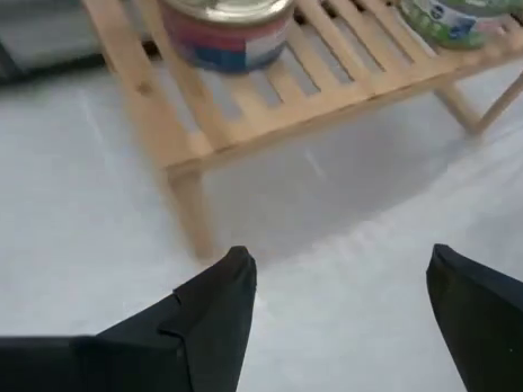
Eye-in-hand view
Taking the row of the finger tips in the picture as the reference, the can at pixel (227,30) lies above it.
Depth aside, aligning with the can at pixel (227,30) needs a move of 2.2 inches to the left and 3.0 inches up.
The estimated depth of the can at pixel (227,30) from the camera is 8.0 inches.
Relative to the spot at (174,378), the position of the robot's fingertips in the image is higher.
